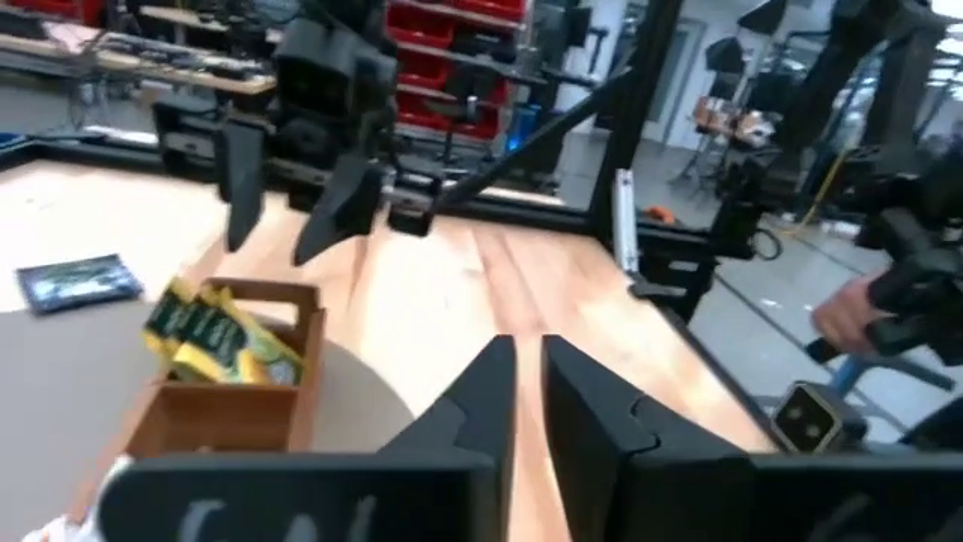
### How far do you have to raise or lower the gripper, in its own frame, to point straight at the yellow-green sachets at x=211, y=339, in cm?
6.6 cm down.

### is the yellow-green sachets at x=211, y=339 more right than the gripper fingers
Nope.

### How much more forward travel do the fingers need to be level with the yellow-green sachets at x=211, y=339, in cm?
13.6 cm.

